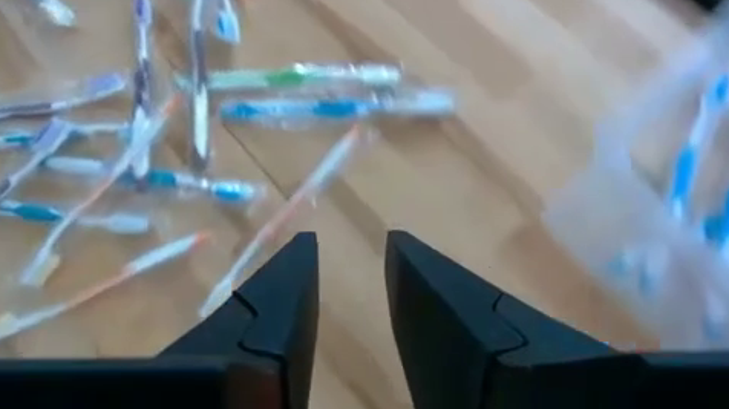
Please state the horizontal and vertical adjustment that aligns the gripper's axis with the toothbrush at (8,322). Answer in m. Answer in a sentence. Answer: The sideways and vertical offset from the gripper's axis to the toothbrush at (8,322) is 0.238 meters to the left and 0.178 meters down.
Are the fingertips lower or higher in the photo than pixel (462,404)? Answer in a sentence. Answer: In the photo, the fingertips appear higher than pixel (462,404).
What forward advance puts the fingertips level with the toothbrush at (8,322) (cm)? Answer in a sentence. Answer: The forward distance from the fingertips along the gripper's axis to the toothbrush at (8,322) is 20.8 centimeters.
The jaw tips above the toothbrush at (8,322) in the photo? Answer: Yes.
